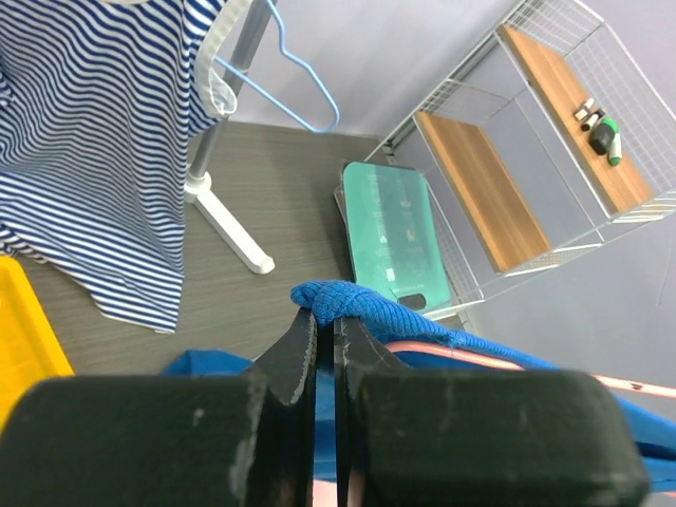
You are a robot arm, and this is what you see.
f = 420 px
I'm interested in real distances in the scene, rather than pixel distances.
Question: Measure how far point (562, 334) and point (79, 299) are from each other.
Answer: 83.7 cm.

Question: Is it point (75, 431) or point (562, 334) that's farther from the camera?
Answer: Point (562, 334).

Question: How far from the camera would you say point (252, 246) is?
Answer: 65.5 cm.

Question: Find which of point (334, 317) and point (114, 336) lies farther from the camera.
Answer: Point (114, 336).

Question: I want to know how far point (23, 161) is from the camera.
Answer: 44.9 cm.

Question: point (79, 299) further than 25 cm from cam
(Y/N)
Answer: Y.

